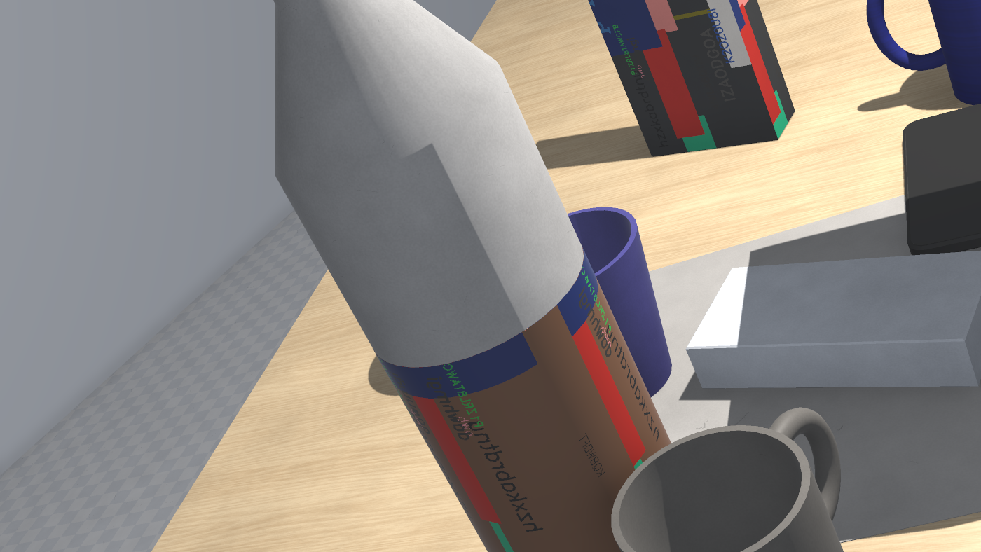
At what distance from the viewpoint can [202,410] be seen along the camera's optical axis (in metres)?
2.657

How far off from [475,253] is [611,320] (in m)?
0.078

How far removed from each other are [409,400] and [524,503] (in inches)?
2.29

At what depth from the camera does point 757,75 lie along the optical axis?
2.691 feet

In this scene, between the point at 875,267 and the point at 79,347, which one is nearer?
the point at 875,267

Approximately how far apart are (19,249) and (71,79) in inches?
15.94

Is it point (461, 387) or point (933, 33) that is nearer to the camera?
point (461, 387)

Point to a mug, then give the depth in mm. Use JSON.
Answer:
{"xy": [735, 492], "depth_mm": 499}

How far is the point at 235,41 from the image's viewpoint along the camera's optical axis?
3264 mm

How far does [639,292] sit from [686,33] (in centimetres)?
25.3

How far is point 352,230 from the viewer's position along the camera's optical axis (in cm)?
43.3

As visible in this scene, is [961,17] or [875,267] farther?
[961,17]

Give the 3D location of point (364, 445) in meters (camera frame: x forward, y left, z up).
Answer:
(0.738, 0.072, -0.097)

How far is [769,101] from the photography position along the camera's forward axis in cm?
83.1

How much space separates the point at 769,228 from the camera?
75.3 cm

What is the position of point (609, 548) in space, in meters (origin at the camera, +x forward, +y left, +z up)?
(0.497, -0.046, -0.104)

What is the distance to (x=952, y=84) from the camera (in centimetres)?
78.5

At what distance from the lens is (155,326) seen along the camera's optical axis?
3.089 meters
